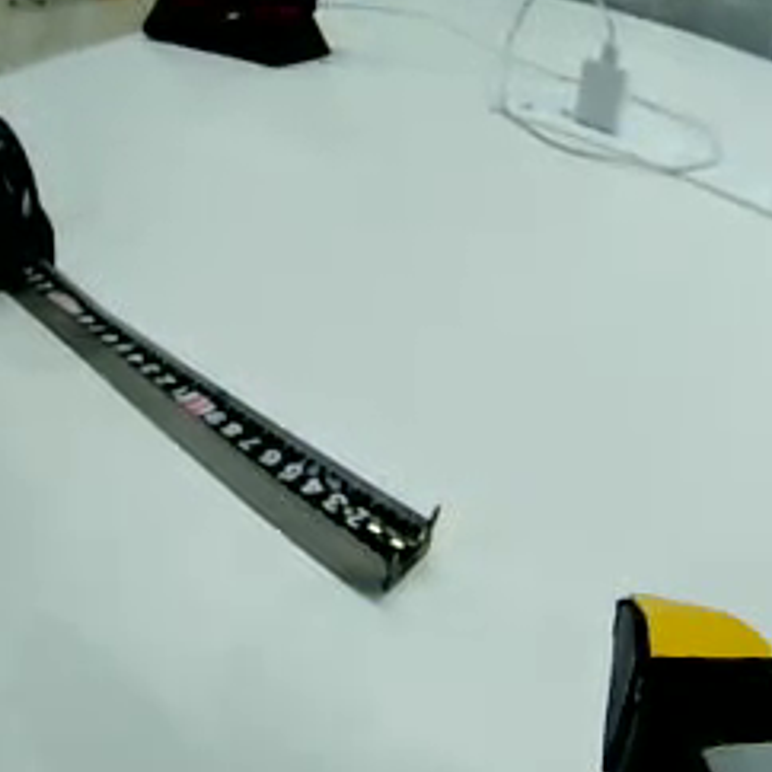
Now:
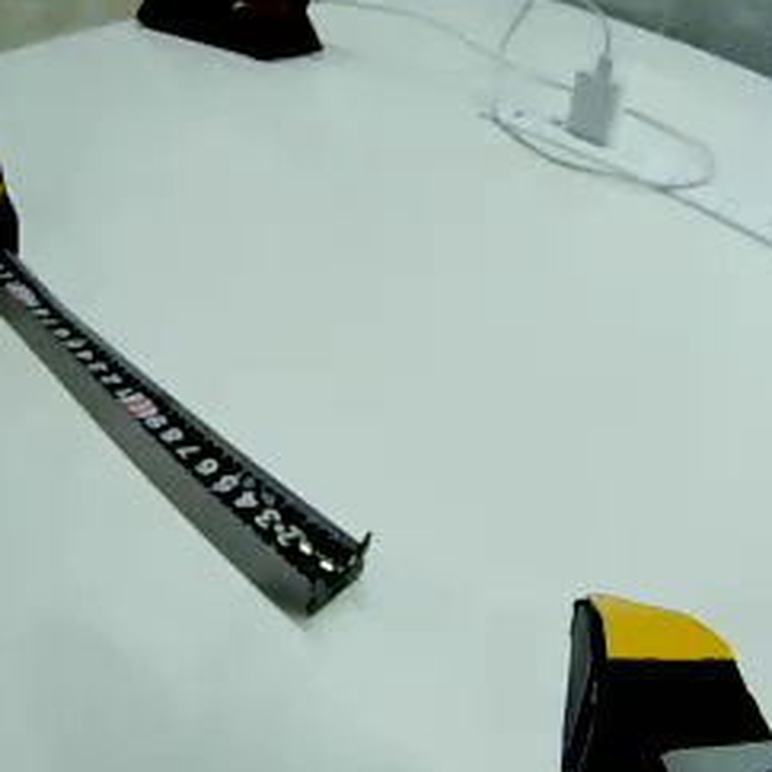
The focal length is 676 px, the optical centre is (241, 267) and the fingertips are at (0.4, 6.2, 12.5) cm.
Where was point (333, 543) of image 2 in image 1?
[402, 521]
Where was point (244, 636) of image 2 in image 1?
[300, 621]
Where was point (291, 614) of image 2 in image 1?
[365, 592]
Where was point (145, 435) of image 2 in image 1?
[205, 431]
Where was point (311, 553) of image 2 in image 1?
[381, 532]
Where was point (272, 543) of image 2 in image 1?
[343, 526]
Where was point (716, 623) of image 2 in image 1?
[757, 622]
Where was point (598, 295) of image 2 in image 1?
[621, 276]
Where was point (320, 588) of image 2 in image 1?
[395, 564]
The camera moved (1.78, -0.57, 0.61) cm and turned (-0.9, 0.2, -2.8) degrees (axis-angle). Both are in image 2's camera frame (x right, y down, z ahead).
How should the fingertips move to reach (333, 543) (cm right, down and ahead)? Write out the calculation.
Match in image 1: (402, 521)
Lens distortion: too large to triangulate
Estimated depth ≈ 19.4 cm
Right of the camera ≈ 2.8 cm
Down from the camera ≈ 8.5 cm
From the fingertips = (right, down, depth) − fingertips = (2.8, 8.5, 19.4) − (0.4, 6.2, 12.5) = (2.4, 2.3, 6.9) cm
Would the fingertips close on that exact spot? no
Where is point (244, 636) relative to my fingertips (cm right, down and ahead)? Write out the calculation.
Match in image 1: (300, 621)
Lens distortion: too large to triangulate
Estimated depth ≈ 17.9 cm
Right of the camera ≈ 0.1 cm
Down from the camera ≈ 10.9 cm
From the fingertips = (right, down, depth) − fingertips = (0.1, 10.9, 17.9) − (0.4, 6.2, 12.5) = (-0.3, 4.7, 5.4) cm
Would the fingertips close on that exact spot? no
